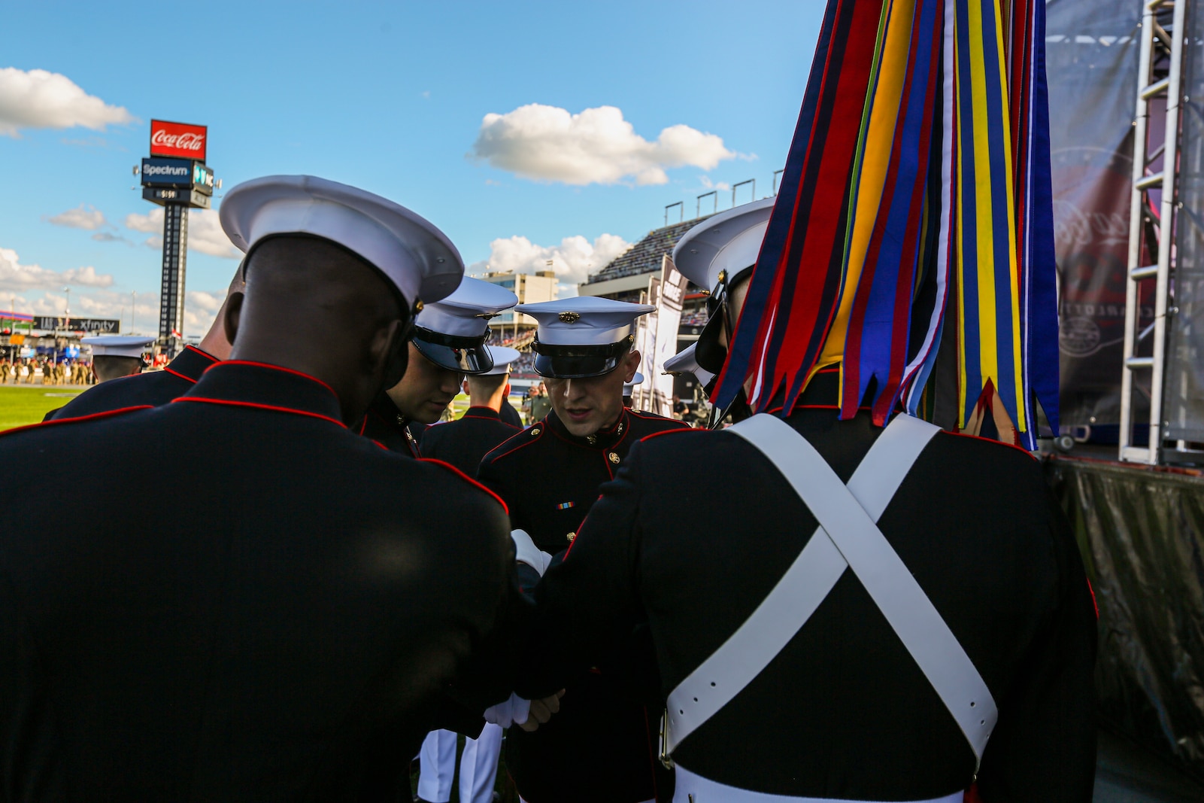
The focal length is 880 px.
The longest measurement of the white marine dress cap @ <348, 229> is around 27 centimeters.
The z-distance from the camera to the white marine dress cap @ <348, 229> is 93 centimeters.
